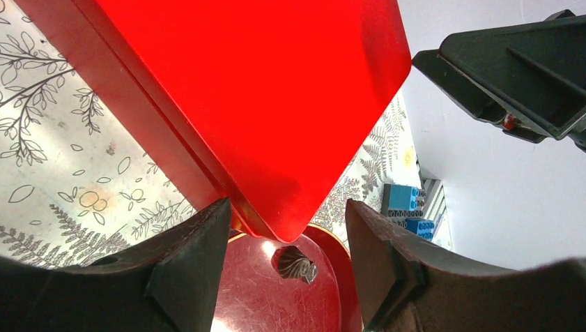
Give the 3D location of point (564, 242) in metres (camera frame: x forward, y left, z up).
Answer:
(0.532, -0.492, -0.138)

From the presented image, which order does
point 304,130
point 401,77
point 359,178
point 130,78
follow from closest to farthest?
point 130,78
point 304,130
point 401,77
point 359,178

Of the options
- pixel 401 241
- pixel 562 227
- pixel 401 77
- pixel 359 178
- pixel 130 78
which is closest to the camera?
pixel 401 241

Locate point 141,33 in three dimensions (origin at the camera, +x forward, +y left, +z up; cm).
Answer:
(10.4, 5.3, 4.6)

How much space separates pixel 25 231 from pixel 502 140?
0.57 metres

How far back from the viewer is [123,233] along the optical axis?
172 millimetres

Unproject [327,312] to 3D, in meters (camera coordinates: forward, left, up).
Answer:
(0.328, -0.038, -0.162)

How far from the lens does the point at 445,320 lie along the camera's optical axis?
0.06 meters

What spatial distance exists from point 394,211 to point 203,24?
35.7 centimetres

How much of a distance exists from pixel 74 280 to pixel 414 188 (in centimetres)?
39.3

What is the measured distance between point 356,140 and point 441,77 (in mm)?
122

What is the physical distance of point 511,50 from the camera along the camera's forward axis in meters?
0.17

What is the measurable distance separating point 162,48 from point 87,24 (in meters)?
0.03

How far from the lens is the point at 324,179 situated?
179mm

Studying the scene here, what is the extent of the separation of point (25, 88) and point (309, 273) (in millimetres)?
247

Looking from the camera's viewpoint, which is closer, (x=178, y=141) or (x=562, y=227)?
(x=178, y=141)

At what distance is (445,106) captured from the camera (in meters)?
0.48

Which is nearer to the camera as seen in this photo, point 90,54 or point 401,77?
point 90,54

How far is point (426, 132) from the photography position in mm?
538

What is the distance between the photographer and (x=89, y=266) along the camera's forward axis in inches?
2.58

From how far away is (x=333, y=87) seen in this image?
0.18 metres

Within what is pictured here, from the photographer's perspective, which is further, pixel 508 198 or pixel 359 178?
pixel 508 198

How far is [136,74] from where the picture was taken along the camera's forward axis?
113mm
